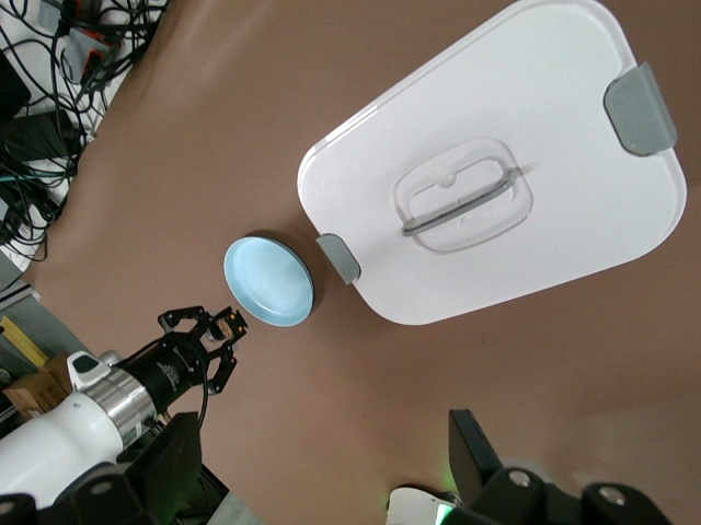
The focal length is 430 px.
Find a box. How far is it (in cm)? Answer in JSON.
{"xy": [548, 121], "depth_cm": 34.3}
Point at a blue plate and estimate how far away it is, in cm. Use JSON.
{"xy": [271, 282], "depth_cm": 78.3}
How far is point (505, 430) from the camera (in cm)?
73.5
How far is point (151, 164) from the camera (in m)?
0.768
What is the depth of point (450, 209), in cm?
41.3
